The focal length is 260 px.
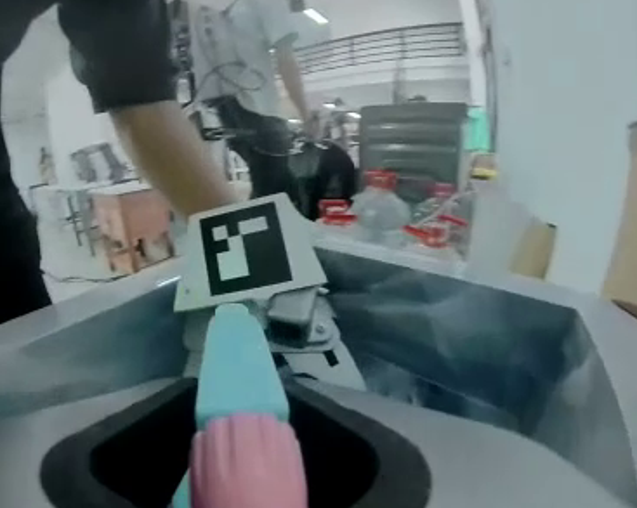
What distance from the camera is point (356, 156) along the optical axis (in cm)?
131.5

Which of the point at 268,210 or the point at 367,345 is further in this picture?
the point at 367,345

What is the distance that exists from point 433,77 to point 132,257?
5.938 metres

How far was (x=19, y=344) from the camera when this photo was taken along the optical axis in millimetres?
105

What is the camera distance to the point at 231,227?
16.1 cm

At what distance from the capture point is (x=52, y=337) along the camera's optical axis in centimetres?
12.6

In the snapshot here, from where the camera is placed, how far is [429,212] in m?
1.080

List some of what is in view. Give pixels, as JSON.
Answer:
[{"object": "pink collar", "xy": [247, 479]}]

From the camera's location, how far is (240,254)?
6.15 inches

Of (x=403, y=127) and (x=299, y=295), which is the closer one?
(x=299, y=295)

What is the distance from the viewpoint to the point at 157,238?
68.97 inches

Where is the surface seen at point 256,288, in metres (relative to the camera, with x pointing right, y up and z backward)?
(-0.036, -0.021, -0.151)

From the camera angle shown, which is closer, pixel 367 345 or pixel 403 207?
pixel 367 345

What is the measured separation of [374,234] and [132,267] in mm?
1651

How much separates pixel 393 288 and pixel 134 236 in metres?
1.888

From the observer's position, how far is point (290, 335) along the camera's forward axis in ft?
0.506

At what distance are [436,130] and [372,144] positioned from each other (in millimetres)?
301

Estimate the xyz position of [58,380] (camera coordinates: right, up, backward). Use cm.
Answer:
(-19.9, -10.8, -13.2)
